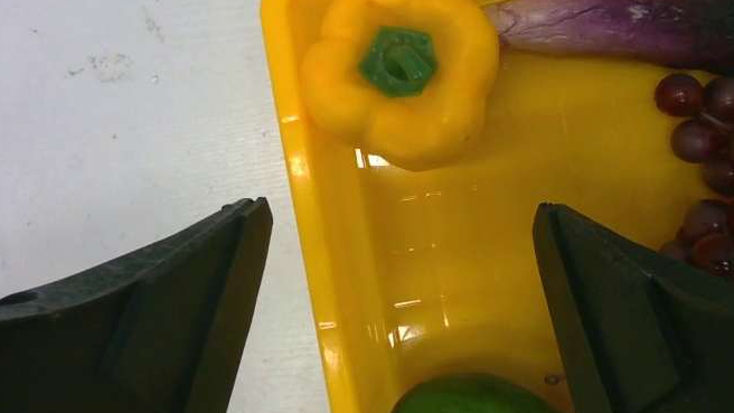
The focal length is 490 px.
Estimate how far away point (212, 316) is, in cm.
10.7
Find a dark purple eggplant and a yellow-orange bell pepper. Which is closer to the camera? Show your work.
Dark purple eggplant: pixel (722, 21), depth ≈ 19.6 cm
Yellow-orange bell pepper: pixel (402, 58), depth ≈ 17.0 cm
Depths: 17.0 < 19.6
Closer to the camera: yellow-orange bell pepper
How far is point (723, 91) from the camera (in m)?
0.218
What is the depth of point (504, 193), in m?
0.244
